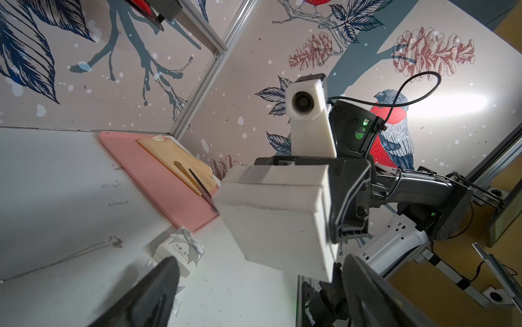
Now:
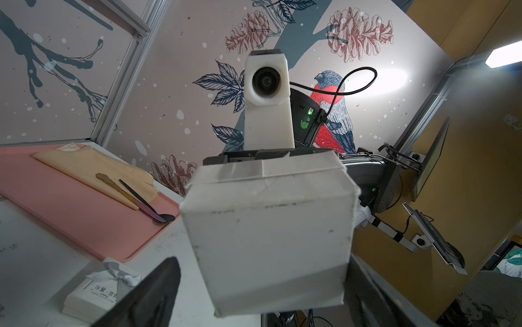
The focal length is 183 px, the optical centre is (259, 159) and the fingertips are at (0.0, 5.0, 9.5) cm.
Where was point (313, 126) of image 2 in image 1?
[370, 134]
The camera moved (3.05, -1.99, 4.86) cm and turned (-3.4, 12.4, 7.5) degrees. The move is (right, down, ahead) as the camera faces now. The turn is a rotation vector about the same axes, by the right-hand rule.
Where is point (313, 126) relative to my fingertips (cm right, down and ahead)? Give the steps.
In image 1: (370, 134)
Lens distortion: small, but non-square pixels can throw off triangulation
Depth ≈ 25.0 cm
Right of the camera ≈ 7.4 cm
Down from the camera ≈ -4.3 cm
From the fingertips = (right, down, depth) − fingertips = (7.4, -4.3, 25.0) − (0.0, 5.0, 9.5) = (7.4, -9.3, 15.5) cm
If I closed now, would that point be between the fingertips? no
